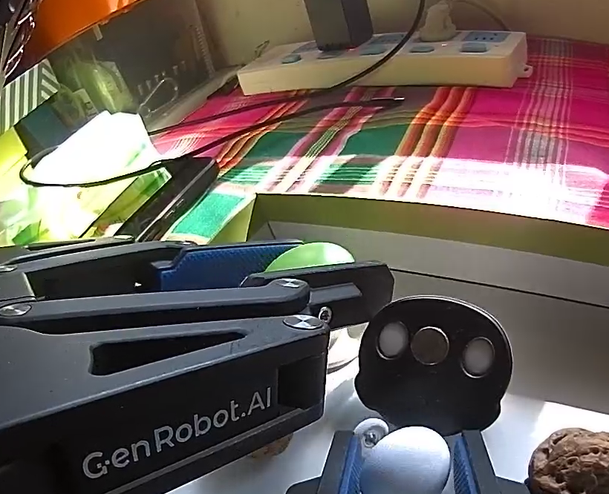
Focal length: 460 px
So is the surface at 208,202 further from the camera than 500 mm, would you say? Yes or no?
No
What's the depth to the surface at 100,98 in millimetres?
Approx. 439 mm
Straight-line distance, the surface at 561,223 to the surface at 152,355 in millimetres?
Approx. 120 mm
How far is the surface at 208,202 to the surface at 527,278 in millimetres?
Approx. 193 mm
